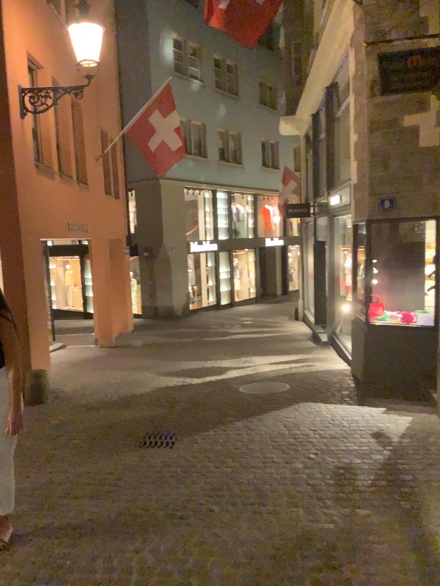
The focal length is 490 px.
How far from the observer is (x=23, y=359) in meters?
2.93

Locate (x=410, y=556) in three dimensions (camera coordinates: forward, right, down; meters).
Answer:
(2.67, 1.05, 1.48)

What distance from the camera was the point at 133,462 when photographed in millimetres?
4137

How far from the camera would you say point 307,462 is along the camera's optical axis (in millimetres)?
4008

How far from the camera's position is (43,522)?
3.17 metres

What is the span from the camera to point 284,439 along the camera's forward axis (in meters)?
4.56

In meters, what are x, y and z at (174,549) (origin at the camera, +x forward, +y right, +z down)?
(2.81, -0.26, 1.52)

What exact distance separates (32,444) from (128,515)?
1.79 metres

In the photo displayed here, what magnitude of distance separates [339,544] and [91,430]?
2950 millimetres

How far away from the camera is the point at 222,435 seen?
15.6ft

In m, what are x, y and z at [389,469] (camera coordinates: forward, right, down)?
(3.81, 1.33, 1.43)

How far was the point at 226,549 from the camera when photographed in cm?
279

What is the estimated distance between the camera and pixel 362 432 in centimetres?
468

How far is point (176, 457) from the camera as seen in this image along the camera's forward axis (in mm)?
4215
